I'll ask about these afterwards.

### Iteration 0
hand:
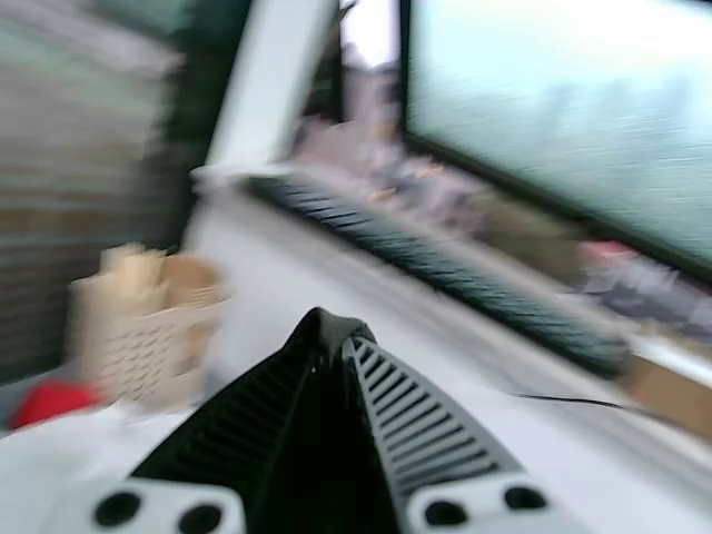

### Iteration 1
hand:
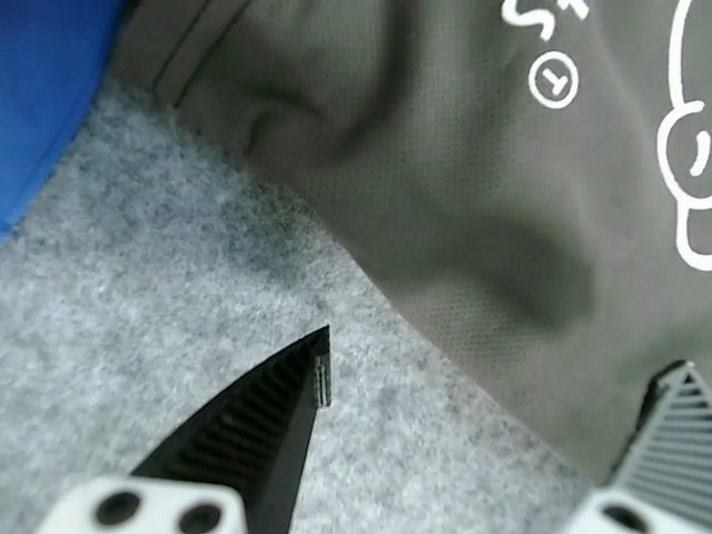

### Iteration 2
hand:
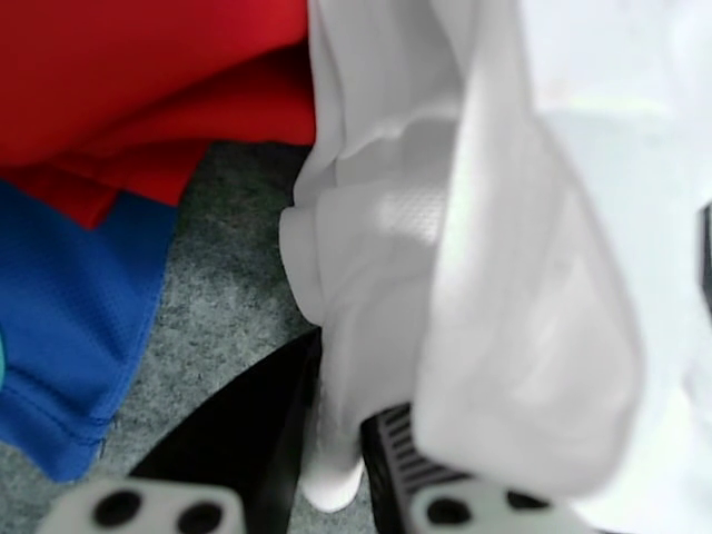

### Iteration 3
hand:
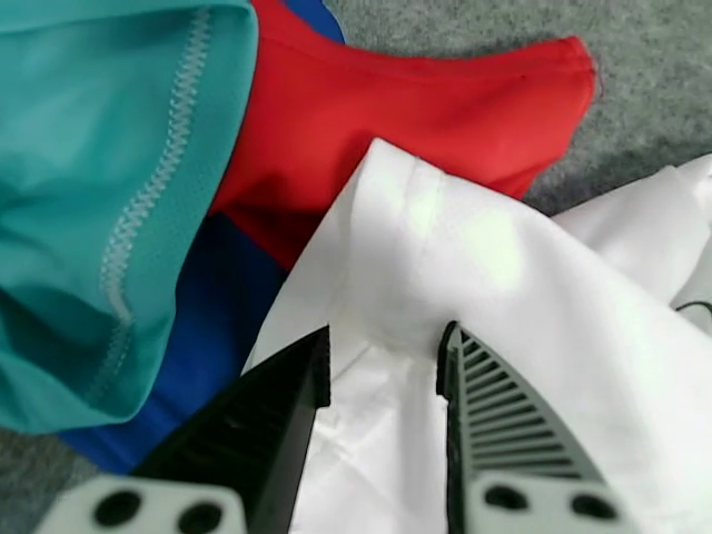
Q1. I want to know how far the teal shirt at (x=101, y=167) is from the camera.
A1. 12.2 cm.

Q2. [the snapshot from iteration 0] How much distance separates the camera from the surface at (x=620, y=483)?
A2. 50.8 cm.

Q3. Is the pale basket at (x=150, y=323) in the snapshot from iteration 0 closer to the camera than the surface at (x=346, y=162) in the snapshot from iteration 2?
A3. No.

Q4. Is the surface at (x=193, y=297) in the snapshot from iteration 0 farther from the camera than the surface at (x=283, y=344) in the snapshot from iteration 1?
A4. Yes.

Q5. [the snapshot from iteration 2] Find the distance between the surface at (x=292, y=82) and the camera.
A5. 9.7 cm.

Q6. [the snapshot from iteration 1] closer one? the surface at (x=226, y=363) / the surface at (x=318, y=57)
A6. The surface at (x=318, y=57).

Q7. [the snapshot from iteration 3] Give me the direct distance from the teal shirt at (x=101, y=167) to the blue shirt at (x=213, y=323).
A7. 5.2 cm.

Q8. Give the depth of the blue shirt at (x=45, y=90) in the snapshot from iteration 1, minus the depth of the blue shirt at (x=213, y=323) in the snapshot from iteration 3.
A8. -3.4 cm.

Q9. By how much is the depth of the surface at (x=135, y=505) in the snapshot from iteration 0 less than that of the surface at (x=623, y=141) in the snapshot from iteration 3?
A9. 10.4 cm.

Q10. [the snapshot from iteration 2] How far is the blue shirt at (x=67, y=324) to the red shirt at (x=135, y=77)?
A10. 6.9 cm.

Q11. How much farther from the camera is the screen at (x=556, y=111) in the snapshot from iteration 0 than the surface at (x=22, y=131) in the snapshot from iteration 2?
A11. 50.8 cm.

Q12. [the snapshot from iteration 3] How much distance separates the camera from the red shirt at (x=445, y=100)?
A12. 14.2 cm.

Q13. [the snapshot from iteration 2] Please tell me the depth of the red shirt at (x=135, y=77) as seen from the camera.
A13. 8.0 cm.

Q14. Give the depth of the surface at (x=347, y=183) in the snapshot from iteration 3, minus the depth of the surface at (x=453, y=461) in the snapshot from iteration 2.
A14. 4.4 cm.

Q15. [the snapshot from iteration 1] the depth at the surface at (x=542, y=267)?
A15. 12.5 cm.

